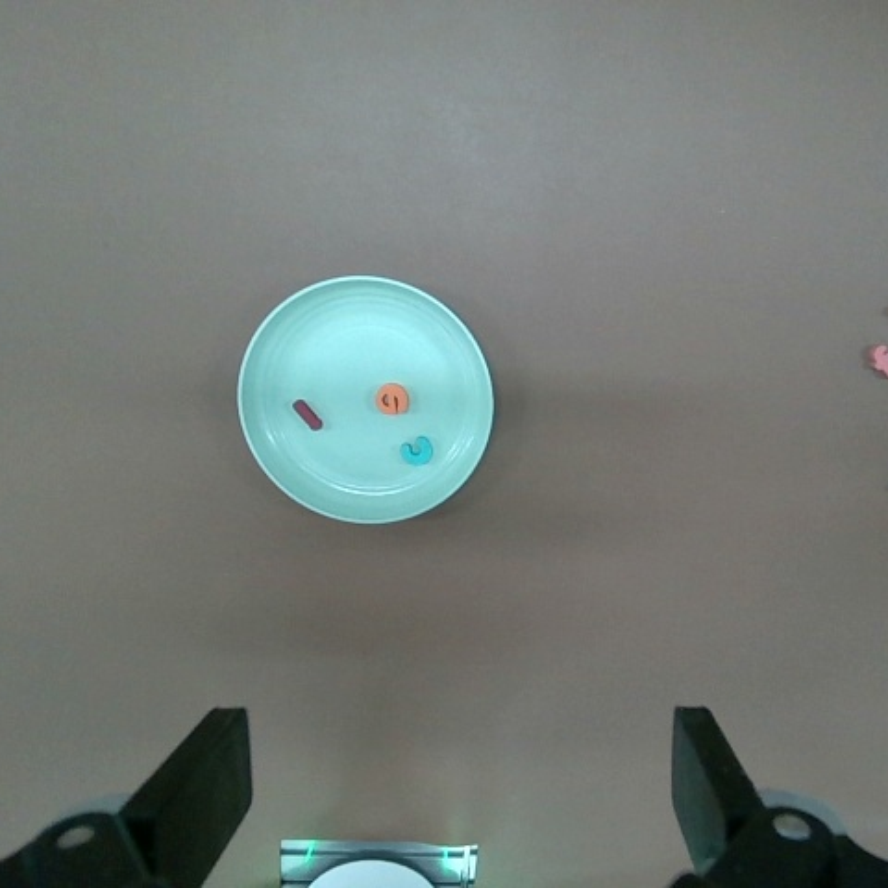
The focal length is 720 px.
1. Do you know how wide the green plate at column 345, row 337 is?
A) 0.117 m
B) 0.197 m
B) 0.197 m
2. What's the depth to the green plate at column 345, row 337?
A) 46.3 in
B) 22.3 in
B) 22.3 in
